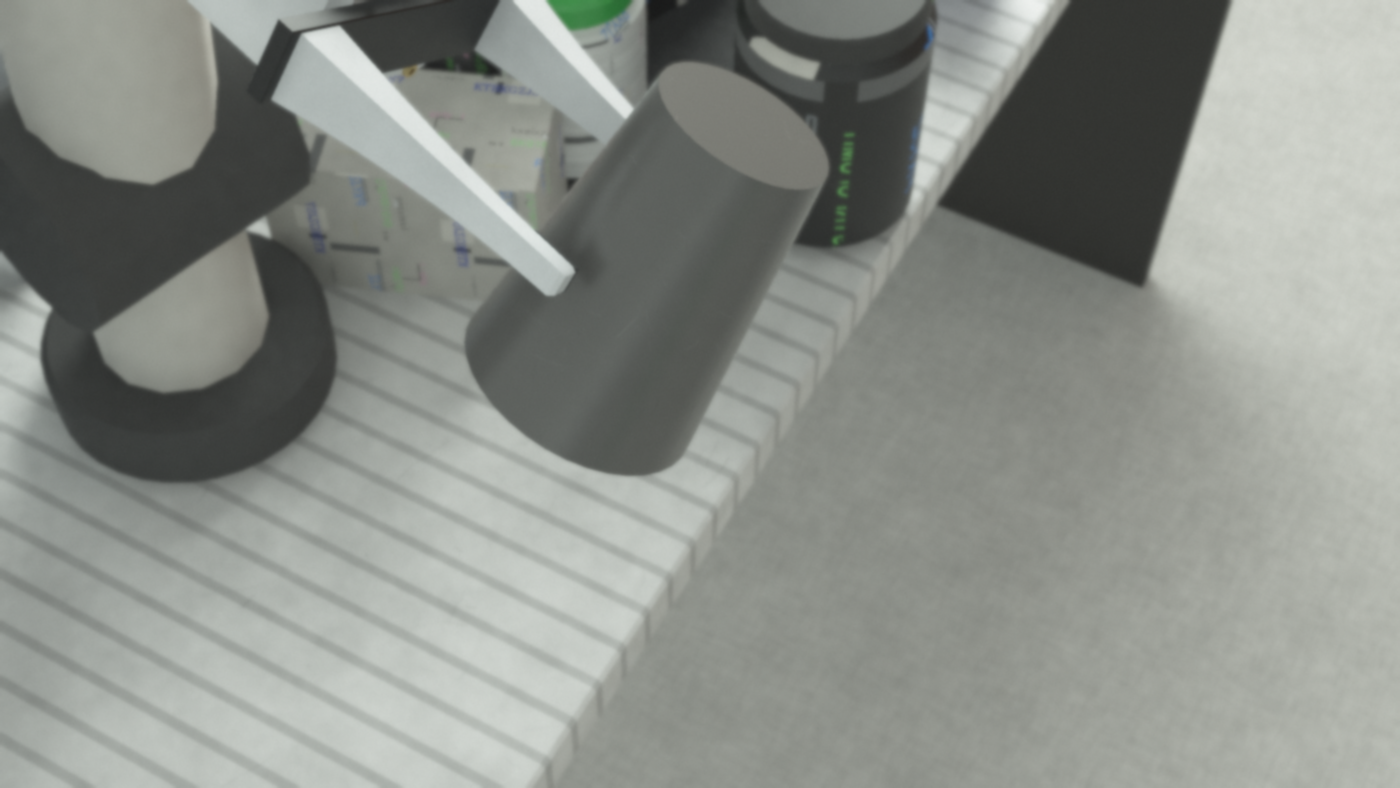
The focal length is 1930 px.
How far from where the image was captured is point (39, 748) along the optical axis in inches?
30.02

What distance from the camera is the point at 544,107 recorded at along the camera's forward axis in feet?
2.85

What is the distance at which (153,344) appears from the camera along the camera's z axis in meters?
0.80

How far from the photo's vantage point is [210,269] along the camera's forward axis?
0.78 metres

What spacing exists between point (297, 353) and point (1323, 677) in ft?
3.66

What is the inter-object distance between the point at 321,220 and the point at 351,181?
3.3 cm

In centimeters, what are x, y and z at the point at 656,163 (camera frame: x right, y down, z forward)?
(-1.1, -5.6, 46.7)

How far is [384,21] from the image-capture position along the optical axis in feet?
1.66

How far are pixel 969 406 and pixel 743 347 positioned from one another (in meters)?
0.97

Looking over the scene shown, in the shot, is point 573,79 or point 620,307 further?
point 573,79

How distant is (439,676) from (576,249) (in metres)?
0.34

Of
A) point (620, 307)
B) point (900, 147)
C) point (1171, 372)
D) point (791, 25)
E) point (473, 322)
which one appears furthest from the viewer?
point (1171, 372)

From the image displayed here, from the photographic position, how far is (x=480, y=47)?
1.830ft

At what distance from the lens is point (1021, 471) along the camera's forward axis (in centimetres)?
178.3

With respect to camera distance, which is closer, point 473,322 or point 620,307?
point 620,307

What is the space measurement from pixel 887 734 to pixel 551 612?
2.848 feet

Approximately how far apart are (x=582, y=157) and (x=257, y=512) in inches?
9.22

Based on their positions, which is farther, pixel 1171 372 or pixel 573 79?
pixel 1171 372

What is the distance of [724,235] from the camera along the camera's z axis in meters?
0.47

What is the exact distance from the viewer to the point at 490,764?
76.1cm

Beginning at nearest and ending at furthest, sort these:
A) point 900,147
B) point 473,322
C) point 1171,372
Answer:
point 473,322
point 900,147
point 1171,372

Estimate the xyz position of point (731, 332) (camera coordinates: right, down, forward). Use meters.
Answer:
(0.008, -0.016, 0.493)

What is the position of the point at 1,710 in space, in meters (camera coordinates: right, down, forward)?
(-0.280, 0.127, 0.772)
